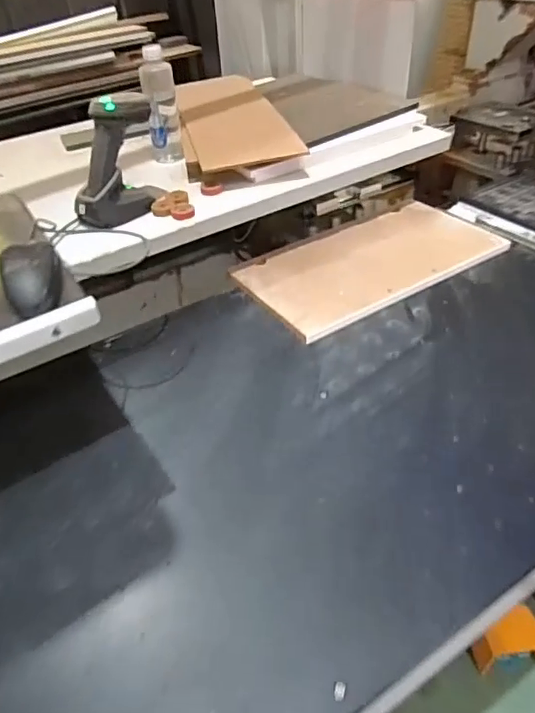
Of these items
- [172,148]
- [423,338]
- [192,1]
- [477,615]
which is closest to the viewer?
[477,615]

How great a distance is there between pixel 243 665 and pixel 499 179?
1.15 metres

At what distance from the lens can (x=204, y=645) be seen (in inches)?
17.86

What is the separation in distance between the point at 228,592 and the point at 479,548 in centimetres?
24.7

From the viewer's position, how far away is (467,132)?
1.32 meters

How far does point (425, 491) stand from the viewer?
1.855 feet

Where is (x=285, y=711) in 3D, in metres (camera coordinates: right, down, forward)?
(0.014, 0.283, 0.420)

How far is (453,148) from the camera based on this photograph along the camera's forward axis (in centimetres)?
133.7

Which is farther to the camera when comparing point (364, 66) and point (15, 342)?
point (364, 66)

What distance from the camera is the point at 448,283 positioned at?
0.87m

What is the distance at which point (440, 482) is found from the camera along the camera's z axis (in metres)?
0.57

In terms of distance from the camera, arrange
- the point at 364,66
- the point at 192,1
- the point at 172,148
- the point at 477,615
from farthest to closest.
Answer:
the point at 192,1 > the point at 364,66 > the point at 172,148 > the point at 477,615

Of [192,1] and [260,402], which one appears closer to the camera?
[260,402]

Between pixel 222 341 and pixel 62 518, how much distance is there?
33.2cm

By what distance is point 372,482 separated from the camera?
1.896ft

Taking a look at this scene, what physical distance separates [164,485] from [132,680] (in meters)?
0.20

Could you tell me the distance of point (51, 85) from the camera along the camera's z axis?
70.67 inches

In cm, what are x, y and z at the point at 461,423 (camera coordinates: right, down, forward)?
(23.2, 8.0, 63.8)

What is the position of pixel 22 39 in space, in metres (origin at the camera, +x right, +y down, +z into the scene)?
(-0.835, -1.080, 1.748)

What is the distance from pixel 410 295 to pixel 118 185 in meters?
0.49

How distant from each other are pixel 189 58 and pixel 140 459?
6.316 feet

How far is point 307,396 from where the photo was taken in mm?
684

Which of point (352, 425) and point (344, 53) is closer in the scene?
point (352, 425)
